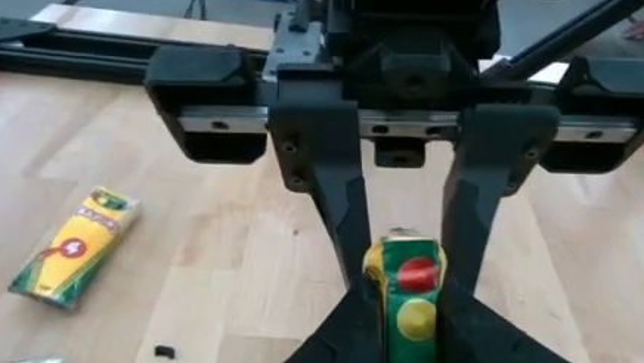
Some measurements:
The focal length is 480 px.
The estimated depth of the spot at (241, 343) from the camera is 287mm.
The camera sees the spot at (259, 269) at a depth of 332mm.
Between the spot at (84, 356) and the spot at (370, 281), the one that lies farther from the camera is the spot at (84, 356).
